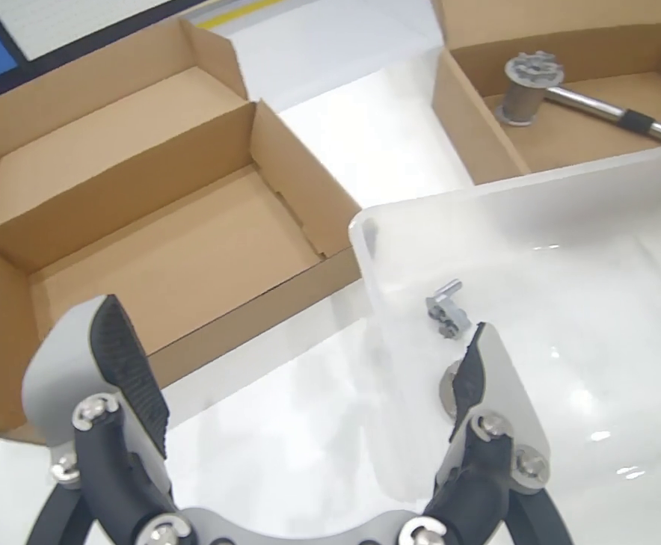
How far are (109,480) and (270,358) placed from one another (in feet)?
0.79

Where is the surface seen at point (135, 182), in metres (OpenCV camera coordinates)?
(-0.205, -0.097, 0.362)

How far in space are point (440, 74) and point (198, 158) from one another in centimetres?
27.7

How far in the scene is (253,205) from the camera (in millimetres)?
396

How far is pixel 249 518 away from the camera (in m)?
0.24

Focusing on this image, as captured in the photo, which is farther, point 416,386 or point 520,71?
point 520,71

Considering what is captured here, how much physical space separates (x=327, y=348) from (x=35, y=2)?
1705mm

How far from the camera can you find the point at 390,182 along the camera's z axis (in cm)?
40.6

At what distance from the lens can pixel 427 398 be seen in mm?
284

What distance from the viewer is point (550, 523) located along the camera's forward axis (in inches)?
3.00

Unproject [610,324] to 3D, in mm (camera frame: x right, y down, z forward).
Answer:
(232, 44, 318)

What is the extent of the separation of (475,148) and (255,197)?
22.8 cm

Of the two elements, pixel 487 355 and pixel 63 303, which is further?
pixel 63 303

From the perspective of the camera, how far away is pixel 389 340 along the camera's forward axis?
0.22 meters

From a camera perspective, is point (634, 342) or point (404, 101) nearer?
point (634, 342)

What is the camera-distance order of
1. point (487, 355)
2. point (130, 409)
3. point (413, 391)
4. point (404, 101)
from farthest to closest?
1. point (404, 101)
2. point (413, 391)
3. point (487, 355)
4. point (130, 409)

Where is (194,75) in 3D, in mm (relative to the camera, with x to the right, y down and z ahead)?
(-178, -261, 471)

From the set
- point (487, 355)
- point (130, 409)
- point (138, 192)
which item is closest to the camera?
point (130, 409)

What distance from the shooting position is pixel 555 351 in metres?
0.31

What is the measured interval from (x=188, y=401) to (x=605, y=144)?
0.50 meters

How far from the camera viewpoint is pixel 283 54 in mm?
1482

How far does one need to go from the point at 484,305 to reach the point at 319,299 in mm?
142

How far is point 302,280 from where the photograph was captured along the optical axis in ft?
0.93
